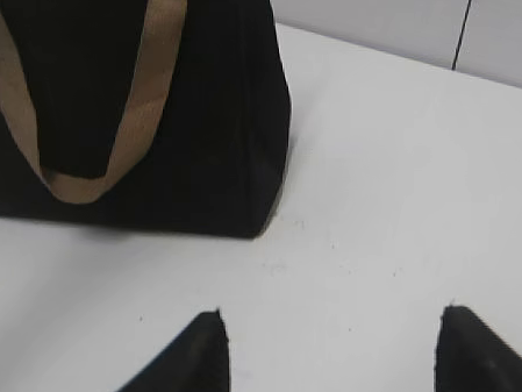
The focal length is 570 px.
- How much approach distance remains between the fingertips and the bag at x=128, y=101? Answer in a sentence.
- The forward distance from the fingertips along the gripper's axis to the bag at x=128, y=101 is 30.7 centimeters.
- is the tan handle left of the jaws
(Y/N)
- Y
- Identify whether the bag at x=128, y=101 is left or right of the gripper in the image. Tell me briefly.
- The bag at x=128, y=101 lies to the gripper's left.
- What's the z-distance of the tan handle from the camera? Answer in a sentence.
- The z-distance from the camera to the tan handle is 38.3 centimeters.
